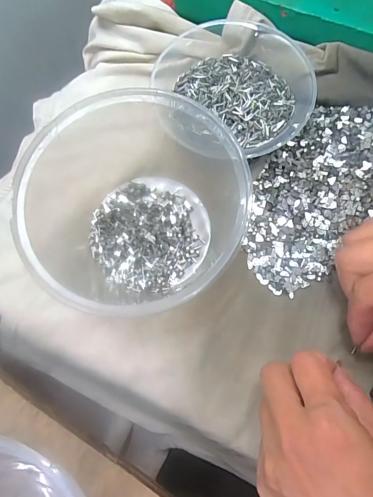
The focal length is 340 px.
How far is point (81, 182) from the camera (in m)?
0.195
